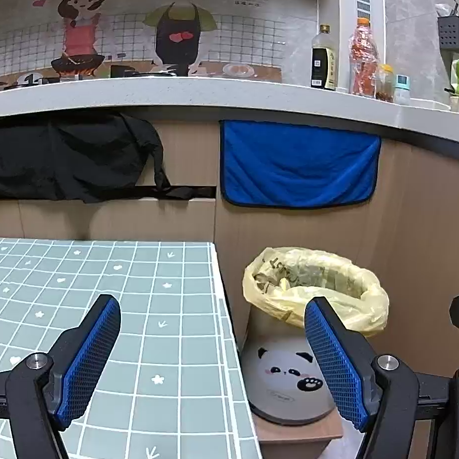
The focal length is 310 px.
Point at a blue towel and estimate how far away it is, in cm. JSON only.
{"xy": [300, 165], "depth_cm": 60.5}
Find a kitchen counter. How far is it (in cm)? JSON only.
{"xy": [161, 95], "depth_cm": 52.2}
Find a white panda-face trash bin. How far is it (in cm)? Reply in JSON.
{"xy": [285, 379], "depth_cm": 46.5}
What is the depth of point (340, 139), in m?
0.59
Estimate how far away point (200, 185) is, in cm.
61.4
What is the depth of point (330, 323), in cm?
9.5
